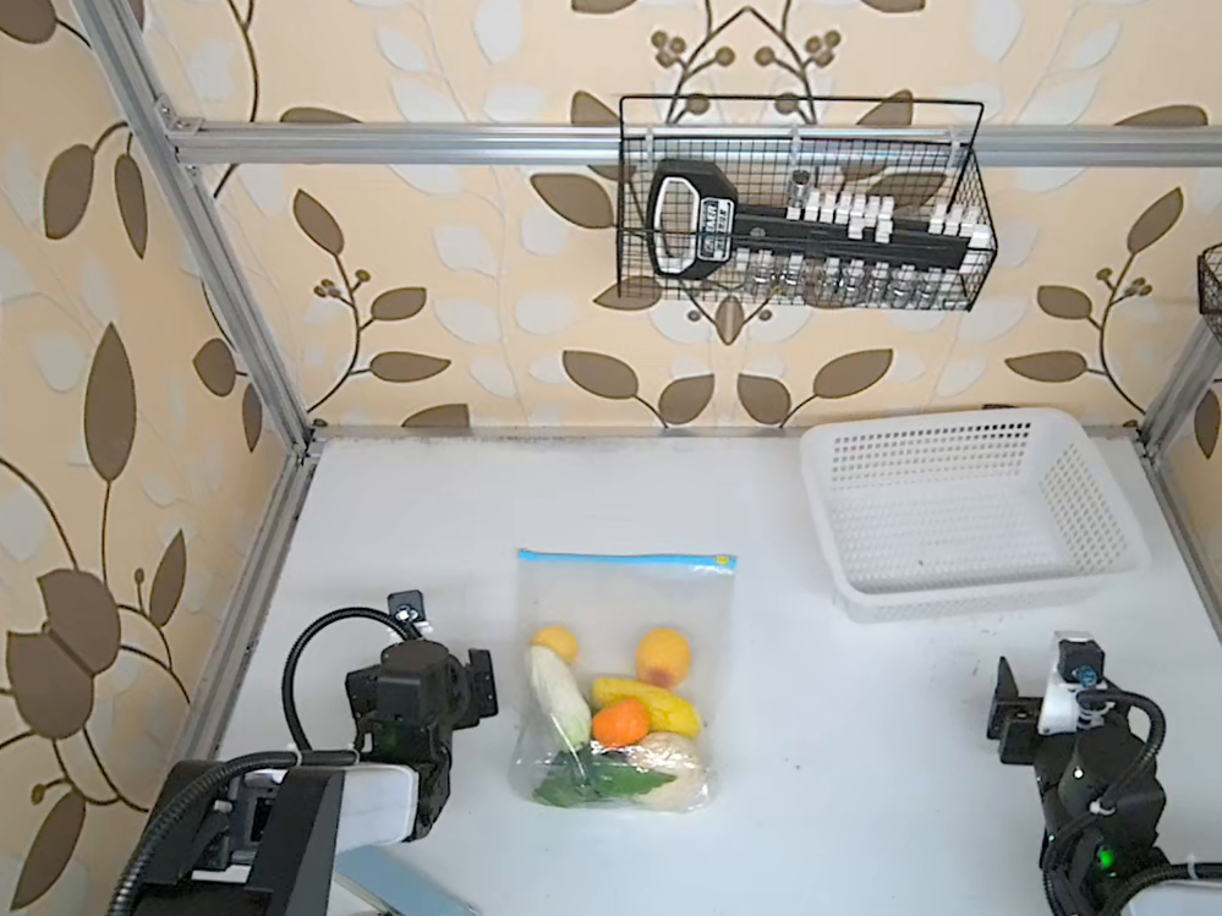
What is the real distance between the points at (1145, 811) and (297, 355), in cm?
107.4
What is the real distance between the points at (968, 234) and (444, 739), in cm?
66.1
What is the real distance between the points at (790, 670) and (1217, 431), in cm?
65.7
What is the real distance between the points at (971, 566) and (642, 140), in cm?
62.0
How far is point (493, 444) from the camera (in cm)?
122.4
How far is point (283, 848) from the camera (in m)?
0.474
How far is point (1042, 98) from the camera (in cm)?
90.9
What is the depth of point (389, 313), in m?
1.116
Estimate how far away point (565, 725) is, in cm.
86.2
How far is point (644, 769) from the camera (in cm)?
84.6
